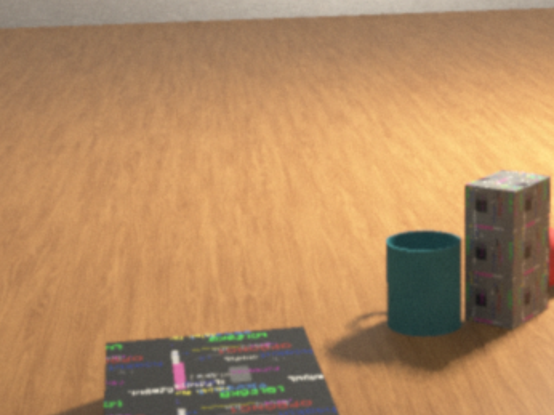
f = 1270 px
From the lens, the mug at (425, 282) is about 4.6 feet away.
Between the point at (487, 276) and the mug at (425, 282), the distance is 0.3 feet.
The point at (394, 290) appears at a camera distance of 4.7 feet.
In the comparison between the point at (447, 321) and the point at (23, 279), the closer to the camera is the point at (447, 321).
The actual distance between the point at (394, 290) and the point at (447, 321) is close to 0.2 feet.
